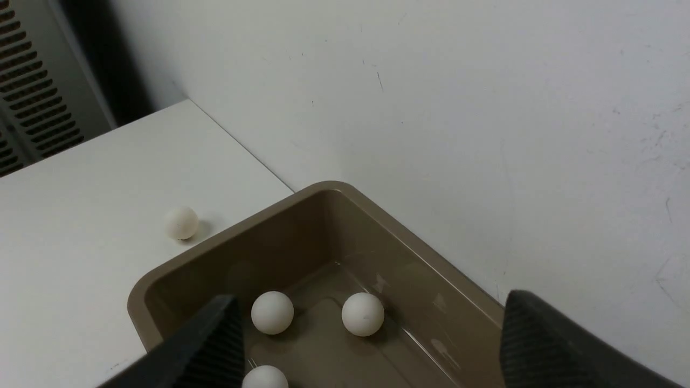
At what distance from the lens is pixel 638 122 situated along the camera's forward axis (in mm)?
240

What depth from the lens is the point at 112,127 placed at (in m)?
0.965

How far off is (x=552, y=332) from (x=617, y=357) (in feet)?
0.038

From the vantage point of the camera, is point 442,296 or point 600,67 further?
point 442,296

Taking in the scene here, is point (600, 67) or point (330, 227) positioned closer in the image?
point (600, 67)

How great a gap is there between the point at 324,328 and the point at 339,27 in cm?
28.3

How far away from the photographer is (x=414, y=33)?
343 mm

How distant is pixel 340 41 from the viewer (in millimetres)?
413

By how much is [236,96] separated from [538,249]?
0.459 metres

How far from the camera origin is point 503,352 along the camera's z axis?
0.116 metres

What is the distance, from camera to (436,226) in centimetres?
42.0

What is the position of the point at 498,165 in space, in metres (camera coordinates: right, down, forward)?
(0.096, -0.025, 0.329)

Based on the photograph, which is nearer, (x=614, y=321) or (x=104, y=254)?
(x=614, y=321)

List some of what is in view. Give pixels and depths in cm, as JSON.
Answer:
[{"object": "bin", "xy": [316, 291], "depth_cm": 51.9}, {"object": "table", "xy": [94, 237], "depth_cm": 59.6}]

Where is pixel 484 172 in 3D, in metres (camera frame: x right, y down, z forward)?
(0.091, -0.021, 0.343)

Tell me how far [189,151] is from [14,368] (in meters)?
0.355

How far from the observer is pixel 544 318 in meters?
0.099

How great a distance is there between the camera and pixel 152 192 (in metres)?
0.656
